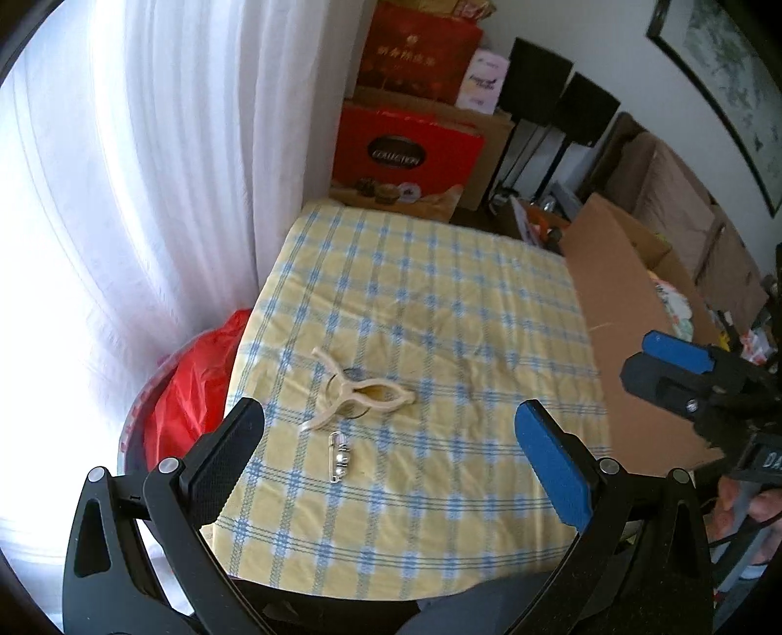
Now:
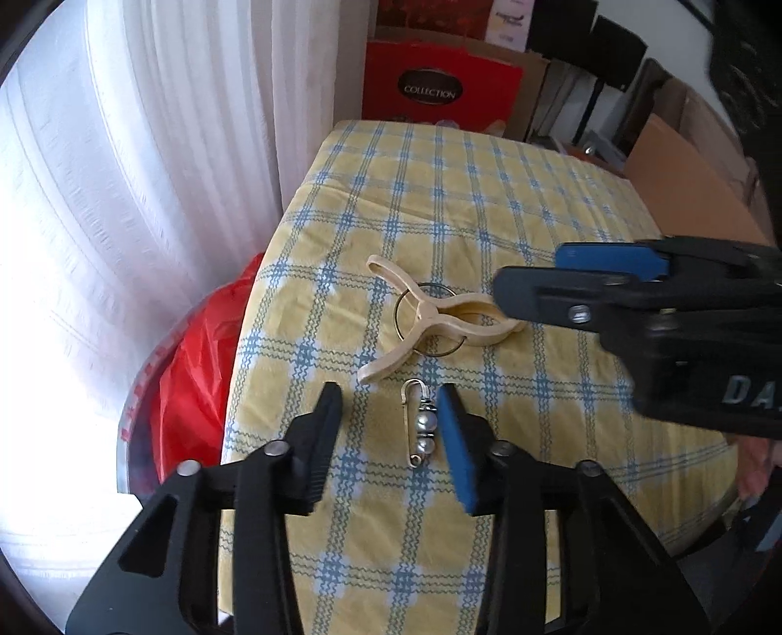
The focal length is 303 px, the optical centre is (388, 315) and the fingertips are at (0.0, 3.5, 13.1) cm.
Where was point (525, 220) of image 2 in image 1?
[436, 313]
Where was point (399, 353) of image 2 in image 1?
[327, 415]
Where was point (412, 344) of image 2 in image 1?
[335, 410]
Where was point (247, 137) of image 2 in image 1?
[231, 219]
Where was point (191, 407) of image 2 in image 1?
[181, 430]
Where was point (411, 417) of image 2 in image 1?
[334, 454]
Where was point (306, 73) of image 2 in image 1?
[279, 173]
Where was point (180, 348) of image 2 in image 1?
[172, 382]
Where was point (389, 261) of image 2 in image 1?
[326, 351]
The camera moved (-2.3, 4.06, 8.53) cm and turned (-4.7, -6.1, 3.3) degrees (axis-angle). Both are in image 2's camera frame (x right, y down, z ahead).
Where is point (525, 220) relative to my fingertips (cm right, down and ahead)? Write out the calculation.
Match in image 1: (436, 313)
Lens distortion: too large to triangulate
Depth ≈ 19.8 cm
Right of the camera ≈ 10.0 cm
Down from the camera ≈ -7.0 cm
Offset = (right, down, depth) - fingertips = (10.0, -7.0, 19.8) - (0.0, 3.5, 13.1) = (10.0, -10.5, 6.7) cm
Would closing now pinch that exact spot? no
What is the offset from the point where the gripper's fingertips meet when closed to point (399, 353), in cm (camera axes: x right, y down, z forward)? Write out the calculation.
Match in image 1: (327, 415)
Lens distortion: too large to triangulate
Depth ≈ 13.2 cm
Right of the camera = (x - centre x) × depth / focal length = (399 - 388) × 13.2 / 303 = 0.5 cm
Down from the camera = (y - centre y) × depth / focal length = (353 - 315) × 13.2 / 303 = 1.7 cm
Offset = (right, down, depth) - fingertips = (0.5, 1.7, 13.2) - (0.0, 3.5, 13.1) = (0.5, -1.8, 0.1) cm
Would closing now pinch that exact spot? maybe
